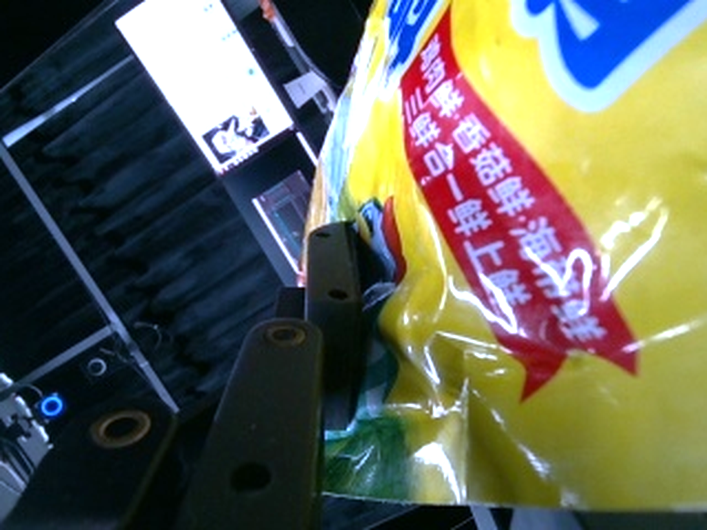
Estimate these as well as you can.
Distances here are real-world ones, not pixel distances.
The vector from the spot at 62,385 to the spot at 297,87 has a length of 2.6 meters.
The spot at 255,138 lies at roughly 2.8 meters from the camera.
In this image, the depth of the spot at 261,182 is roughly 2.8 meters.
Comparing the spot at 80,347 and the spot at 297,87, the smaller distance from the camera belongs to the spot at 297,87.
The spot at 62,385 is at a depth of 3.2 meters.
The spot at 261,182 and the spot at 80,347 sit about 1.8 meters from each other.
